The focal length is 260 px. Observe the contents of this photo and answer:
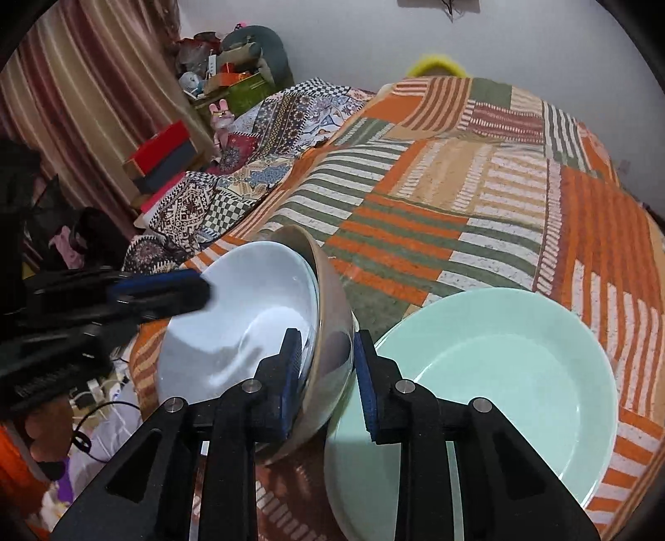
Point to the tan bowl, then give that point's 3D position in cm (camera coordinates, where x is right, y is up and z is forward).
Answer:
(334,317), at (0.4, -1.7, 10.9)

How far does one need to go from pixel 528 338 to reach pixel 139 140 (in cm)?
183.8

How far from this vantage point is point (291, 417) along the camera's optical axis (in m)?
0.079

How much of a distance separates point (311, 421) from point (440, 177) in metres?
0.282

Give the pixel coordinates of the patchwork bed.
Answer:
(415, 208)

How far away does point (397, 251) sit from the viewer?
0.221 metres

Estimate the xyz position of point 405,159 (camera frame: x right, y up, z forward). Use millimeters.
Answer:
(105, 155, 304)

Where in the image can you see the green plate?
(499, 375)

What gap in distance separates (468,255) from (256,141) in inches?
32.62

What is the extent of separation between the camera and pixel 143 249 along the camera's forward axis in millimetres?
546

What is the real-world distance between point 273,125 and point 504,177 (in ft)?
2.555

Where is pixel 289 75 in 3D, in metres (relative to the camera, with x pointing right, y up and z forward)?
(-0.234, 1.292, 1.267)

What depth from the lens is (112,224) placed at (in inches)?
43.68

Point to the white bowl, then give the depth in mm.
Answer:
(241, 317), 168 mm

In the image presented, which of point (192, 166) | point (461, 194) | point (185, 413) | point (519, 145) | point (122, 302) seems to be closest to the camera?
point (185, 413)

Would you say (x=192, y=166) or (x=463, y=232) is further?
(x=192, y=166)

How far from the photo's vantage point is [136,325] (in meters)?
0.088

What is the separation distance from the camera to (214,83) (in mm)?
1019

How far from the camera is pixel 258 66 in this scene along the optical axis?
3.732ft

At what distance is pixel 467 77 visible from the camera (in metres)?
0.453

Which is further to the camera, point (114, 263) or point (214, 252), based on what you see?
point (114, 263)
